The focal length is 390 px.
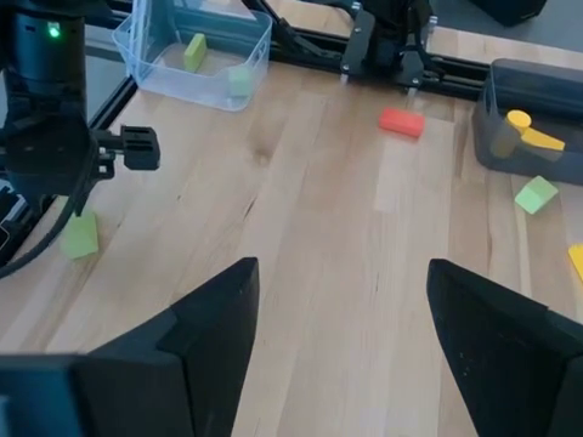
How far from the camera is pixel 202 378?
0.235ft

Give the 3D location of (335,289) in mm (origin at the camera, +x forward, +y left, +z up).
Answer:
(428, -48, -77)

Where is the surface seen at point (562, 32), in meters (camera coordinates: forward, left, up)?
(2.151, -1.525, 1.047)

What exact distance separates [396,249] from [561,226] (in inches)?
8.63

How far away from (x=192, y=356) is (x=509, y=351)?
5.6cm

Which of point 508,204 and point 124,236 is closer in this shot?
point 124,236

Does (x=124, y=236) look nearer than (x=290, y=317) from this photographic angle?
No

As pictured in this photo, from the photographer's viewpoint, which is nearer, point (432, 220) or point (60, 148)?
point (60, 148)

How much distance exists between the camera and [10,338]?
390 mm

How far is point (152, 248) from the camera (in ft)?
1.471

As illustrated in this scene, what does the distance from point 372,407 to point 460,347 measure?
31.7 cm

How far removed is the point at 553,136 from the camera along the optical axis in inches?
22.24

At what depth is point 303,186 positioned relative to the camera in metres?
0.503

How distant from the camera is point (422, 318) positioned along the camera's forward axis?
41.3cm

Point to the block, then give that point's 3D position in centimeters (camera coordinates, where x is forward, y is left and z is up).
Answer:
(79, 234), at (44.7, 23.9, -1.8)

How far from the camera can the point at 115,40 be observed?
1.789ft

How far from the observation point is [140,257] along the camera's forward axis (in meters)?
0.441

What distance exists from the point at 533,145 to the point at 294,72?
35.9 centimetres
